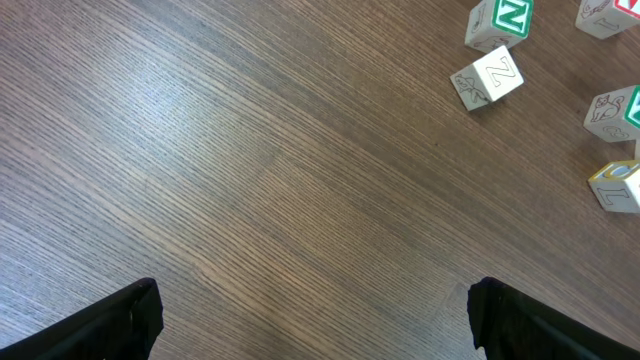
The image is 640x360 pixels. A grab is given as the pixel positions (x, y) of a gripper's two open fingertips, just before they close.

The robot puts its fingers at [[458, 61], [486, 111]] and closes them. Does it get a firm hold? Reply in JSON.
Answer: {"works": true}

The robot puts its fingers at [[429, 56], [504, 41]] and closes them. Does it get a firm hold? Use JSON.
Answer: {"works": false, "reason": "slips"}

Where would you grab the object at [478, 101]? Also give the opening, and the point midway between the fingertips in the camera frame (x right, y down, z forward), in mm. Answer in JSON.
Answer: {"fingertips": [[462, 60], [488, 109]], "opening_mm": 43, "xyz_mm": [118, -74, 248]}

